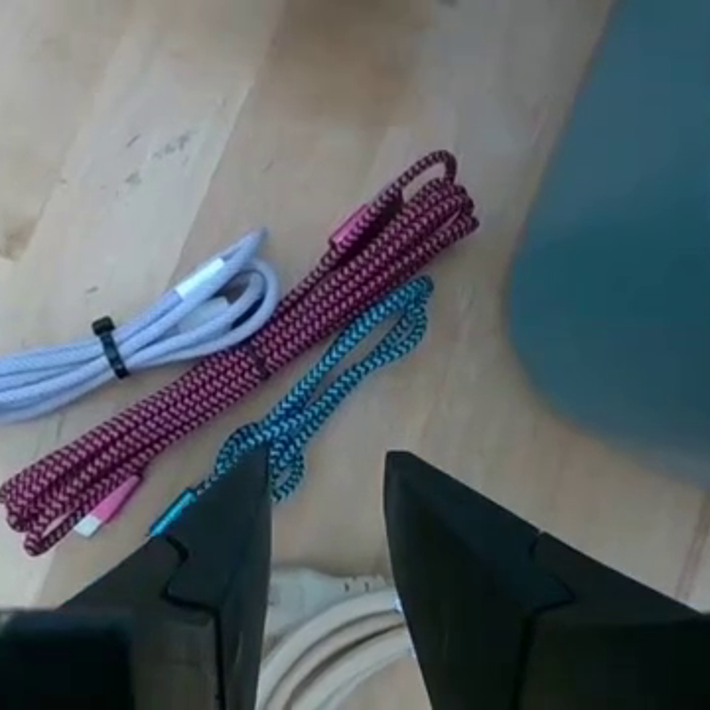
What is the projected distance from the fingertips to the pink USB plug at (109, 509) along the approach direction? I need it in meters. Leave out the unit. 0.071
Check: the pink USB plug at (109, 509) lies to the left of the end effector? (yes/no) yes
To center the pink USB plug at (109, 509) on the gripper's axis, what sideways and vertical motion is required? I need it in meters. left 0.058 / down 0.054
